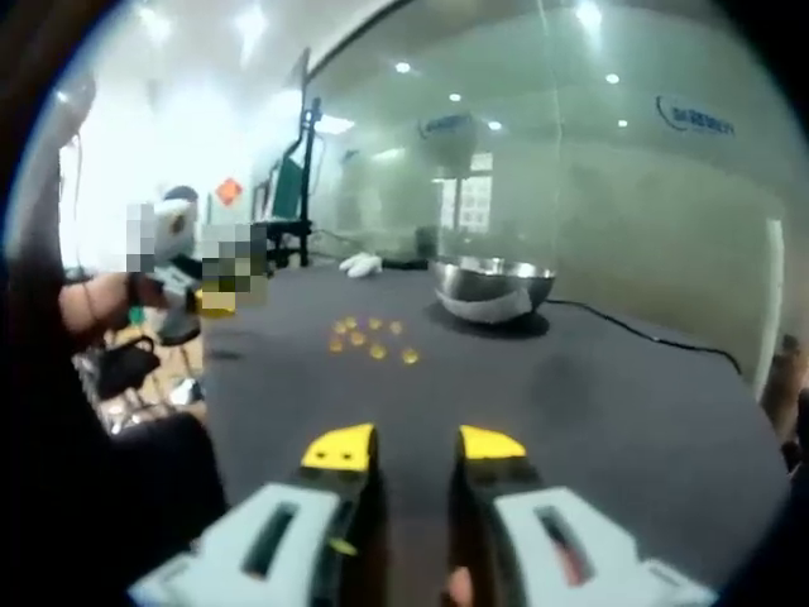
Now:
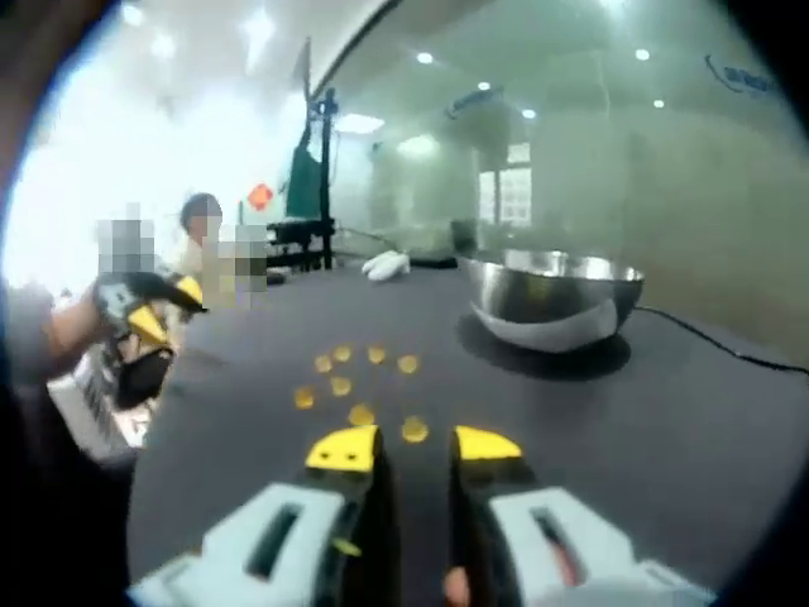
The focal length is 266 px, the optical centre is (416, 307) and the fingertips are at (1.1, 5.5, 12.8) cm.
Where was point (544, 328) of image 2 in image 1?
[483, 306]
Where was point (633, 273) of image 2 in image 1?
[549, 273]
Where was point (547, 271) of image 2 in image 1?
[491, 271]
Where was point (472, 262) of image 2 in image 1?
[437, 264]
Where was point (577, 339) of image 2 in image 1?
[502, 314]
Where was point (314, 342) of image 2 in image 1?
[307, 325]
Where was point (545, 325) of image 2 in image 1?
[484, 304]
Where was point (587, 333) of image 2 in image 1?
[508, 309]
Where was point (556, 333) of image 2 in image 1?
[489, 309]
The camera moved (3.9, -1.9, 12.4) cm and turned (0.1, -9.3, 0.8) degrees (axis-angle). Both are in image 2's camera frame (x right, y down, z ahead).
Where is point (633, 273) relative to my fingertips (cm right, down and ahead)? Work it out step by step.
Same point in image 1: (549, 273)
Lens distortion: too large to triangulate
Estimated depth ≈ 21.3 cm
Right of the camera ≈ 23.2 cm
Down from the camera ≈ -3.6 cm
From the fingertips = (right, down, depth) − fingertips = (23.2, -3.6, 21.3) − (1.1, 5.5, 12.8) = (22.1, -9.1, 8.5) cm
Between the fingers? no
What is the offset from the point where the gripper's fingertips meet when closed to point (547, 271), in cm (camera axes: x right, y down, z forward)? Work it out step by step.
Same point in image 1: (491, 271)
Lens distortion: small
With the camera's turn undone = (491, 271) rotated by (-0.1, 9.3, -0.8) degrees = (540, 268)
Parallax in x = 540 − 547 = -7 px, too small to triangulate
Estimated depth ≈ 31.1 cm
Right of the camera ≈ 16.9 cm
Down from the camera ≈ -4.6 cm
From the fingertips = (right, down, depth) − fingertips = (16.9, -4.6, 31.1) − (1.1, 5.5, 12.8) = (15.8, -10.1, 18.3) cm
Between the fingers? no
